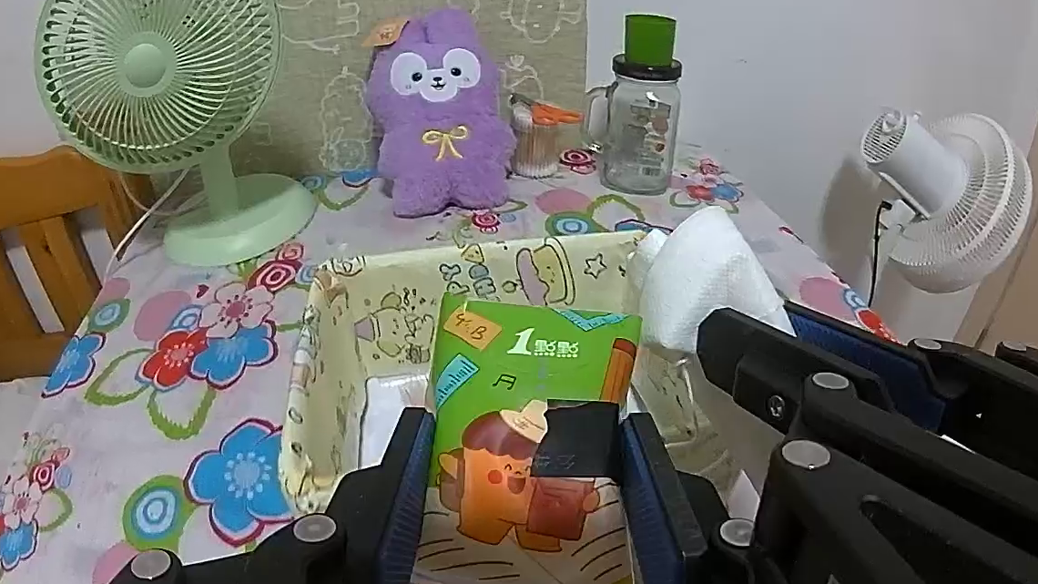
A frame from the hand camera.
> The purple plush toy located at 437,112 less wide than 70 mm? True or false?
false
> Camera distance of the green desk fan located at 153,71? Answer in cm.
approximately 33.0 cm
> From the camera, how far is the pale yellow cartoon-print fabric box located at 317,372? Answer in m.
approximately 0.248 m
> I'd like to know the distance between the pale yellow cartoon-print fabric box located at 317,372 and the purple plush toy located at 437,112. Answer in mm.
approximately 340 mm
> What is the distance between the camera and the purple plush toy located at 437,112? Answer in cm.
approximately 52.0 cm
